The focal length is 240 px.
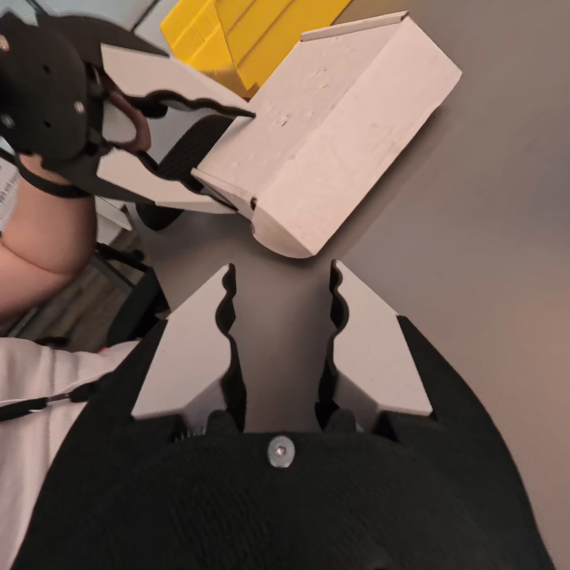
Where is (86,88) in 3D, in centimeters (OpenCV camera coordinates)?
(-12.8, -12.7, 15.4)

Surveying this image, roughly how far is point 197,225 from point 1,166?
73.5 cm

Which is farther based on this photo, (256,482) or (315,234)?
(315,234)

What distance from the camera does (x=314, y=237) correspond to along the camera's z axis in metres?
0.153

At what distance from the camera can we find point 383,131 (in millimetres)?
148

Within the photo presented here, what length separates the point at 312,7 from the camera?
0.928 feet

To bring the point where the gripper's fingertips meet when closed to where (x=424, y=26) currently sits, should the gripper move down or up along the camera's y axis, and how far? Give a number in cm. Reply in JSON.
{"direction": "up", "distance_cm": 22.3}

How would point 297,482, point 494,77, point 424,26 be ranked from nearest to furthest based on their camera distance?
point 297,482, point 494,77, point 424,26

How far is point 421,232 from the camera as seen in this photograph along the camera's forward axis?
0.145m

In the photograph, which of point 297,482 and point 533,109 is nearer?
point 297,482

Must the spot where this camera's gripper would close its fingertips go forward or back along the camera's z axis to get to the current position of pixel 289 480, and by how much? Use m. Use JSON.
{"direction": "back", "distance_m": 0.107}

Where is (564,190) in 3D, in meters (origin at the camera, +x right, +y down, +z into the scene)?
(0.138, -0.047, 0.118)

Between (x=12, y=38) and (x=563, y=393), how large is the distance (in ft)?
1.078

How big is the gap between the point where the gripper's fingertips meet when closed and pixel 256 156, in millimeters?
77

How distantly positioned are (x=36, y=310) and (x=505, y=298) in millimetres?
3738

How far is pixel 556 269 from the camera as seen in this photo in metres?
0.108

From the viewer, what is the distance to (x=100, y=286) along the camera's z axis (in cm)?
214.2

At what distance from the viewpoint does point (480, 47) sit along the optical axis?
0.178m

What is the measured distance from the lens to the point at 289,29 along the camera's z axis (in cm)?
28.2

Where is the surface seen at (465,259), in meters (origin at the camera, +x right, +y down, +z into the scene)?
(0.096, -0.014, 0.128)

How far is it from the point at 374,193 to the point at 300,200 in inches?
2.55

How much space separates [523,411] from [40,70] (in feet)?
1.017

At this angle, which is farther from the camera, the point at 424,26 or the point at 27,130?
the point at 424,26

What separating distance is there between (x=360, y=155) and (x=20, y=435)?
0.328 meters

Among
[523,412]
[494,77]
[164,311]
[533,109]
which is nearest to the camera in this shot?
[523,412]

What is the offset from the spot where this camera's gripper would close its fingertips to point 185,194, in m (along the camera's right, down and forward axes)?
(-0.078, -0.059, 0.039)

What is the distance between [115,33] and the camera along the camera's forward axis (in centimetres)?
15.2
